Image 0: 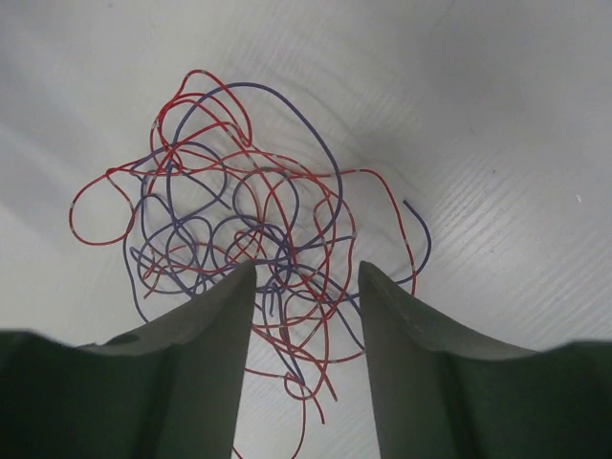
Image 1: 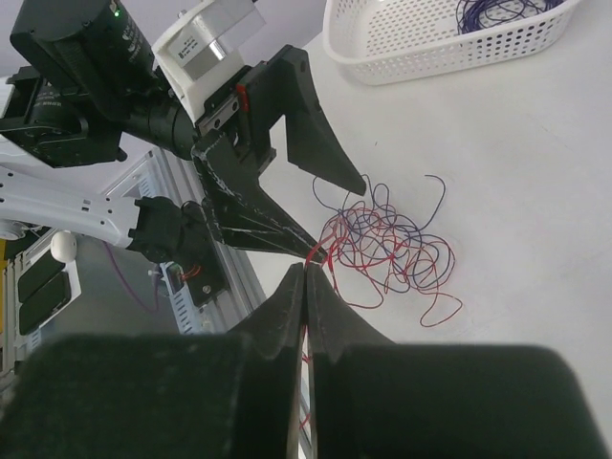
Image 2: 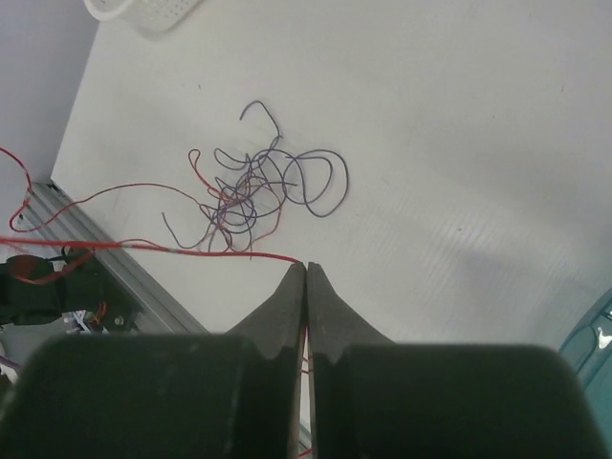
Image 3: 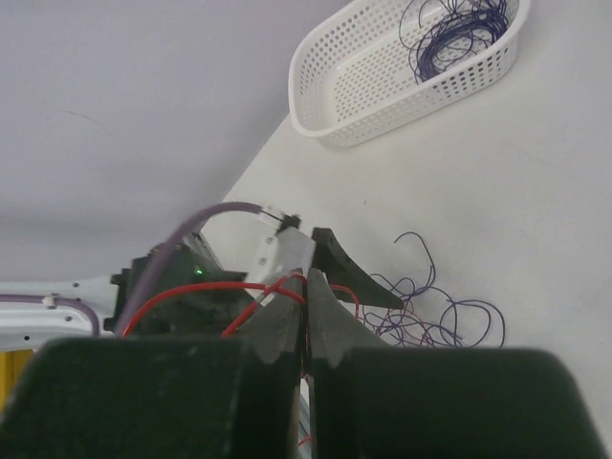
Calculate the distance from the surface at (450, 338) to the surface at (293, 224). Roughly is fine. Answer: 0.28 m
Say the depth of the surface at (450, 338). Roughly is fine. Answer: 0.45 m
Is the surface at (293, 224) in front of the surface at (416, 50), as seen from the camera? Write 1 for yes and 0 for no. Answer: 1
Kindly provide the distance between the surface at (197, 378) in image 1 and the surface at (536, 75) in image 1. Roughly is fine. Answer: 0.62 m
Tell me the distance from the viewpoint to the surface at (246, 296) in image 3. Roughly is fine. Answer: 0.33 m
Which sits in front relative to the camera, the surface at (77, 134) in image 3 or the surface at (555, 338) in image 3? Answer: The surface at (555, 338) in image 3
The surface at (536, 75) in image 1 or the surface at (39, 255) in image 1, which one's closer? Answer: The surface at (536, 75) in image 1
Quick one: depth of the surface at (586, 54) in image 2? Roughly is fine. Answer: 0.29 m
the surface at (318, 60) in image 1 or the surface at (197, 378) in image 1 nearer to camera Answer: The surface at (197, 378) in image 1
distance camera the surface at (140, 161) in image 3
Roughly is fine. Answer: 0.71 m
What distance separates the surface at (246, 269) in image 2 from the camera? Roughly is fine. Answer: 0.45 m
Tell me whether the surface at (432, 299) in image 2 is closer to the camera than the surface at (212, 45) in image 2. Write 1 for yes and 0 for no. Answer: 1
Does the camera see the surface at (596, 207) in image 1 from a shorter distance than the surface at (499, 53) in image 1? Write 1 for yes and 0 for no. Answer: 1
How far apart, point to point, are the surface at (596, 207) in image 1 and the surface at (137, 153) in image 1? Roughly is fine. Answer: 0.82 m
